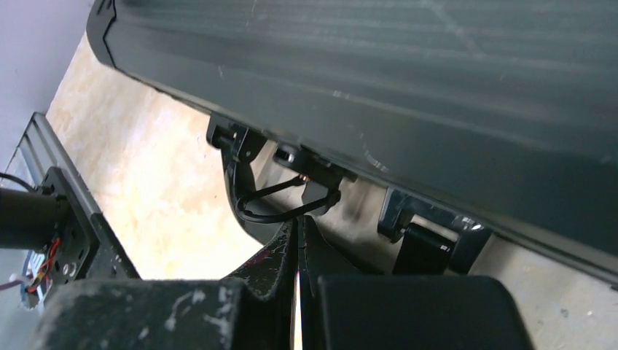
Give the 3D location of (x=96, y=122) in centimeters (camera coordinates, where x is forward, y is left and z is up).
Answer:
(39.7, 27.1, 7.0)

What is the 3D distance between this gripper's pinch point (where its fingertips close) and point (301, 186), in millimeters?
47

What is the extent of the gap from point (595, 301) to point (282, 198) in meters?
0.152

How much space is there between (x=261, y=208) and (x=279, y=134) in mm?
97

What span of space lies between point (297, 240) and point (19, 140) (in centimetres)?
68.6

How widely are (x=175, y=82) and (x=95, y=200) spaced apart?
11.70 inches

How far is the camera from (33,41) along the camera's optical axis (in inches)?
20.14

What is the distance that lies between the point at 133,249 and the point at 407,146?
0.961 ft

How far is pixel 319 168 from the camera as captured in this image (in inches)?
5.31

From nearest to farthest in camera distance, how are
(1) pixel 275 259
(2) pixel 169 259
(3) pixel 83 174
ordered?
1. (1) pixel 275 259
2. (2) pixel 169 259
3. (3) pixel 83 174

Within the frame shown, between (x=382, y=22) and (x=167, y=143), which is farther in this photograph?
(x=167, y=143)

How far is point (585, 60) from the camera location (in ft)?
0.152

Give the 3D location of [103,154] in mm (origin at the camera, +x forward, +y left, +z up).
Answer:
(365, 241, 26)

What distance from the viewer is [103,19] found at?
0.558ft

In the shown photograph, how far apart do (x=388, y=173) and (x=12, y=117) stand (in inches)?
28.02

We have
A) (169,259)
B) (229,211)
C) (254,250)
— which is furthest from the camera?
(169,259)

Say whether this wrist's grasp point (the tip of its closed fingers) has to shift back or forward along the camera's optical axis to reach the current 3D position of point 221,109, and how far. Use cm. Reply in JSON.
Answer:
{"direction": "back", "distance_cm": 3.7}

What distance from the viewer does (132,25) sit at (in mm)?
148

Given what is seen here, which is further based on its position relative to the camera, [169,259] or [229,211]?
[169,259]

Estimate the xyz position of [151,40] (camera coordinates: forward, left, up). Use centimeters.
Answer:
(13.6, 6.8, 5.9)

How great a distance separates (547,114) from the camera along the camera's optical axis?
48 millimetres

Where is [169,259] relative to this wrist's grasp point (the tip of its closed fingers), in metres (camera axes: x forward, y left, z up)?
(0.102, 0.108, -0.045)

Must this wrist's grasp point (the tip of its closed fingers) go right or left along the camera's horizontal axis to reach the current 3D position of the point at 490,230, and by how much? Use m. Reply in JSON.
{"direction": "right", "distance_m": 0.058}

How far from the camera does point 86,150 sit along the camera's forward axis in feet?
1.293

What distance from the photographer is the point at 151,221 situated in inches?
10.94

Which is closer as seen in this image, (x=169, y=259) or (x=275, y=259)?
(x=275, y=259)

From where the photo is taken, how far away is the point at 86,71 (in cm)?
46.5
